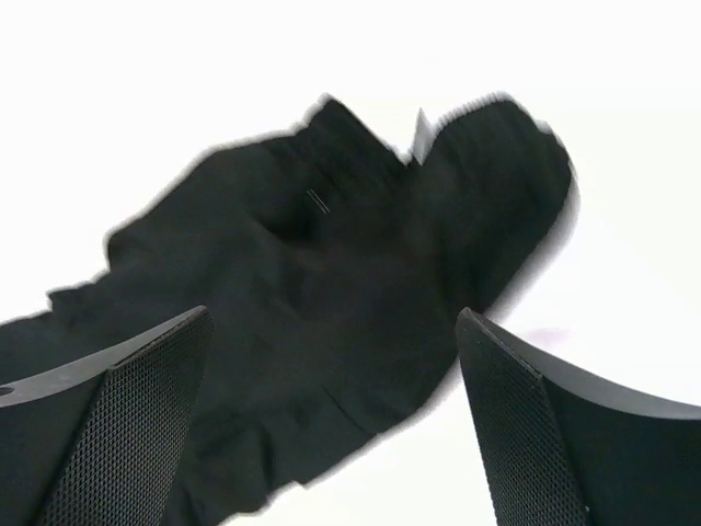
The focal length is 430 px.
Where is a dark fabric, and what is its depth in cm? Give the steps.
Location: (334, 258)
Opposite edges: (198, 164), (406, 417)
Size in pixels = sqrt((406 - 198)**2 + (417 - 164)**2) = 328 px
Real size ~ 25.0 cm
Distance = focal length * real size / size in pixels = 430 * 25.0 / 328 = 32.8 cm
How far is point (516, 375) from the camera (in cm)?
9.9
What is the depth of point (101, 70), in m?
0.395
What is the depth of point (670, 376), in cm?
27.7
